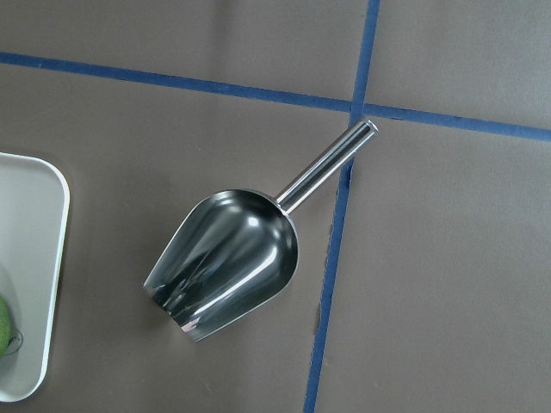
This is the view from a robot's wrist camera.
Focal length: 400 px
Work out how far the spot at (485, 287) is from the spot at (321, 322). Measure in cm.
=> 15.2 cm
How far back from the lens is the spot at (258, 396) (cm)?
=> 37.0 cm
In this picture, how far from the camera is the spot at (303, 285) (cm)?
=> 36.4 cm
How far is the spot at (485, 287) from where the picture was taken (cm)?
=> 36.0 cm
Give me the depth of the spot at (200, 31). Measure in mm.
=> 356 mm
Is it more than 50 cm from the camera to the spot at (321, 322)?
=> no
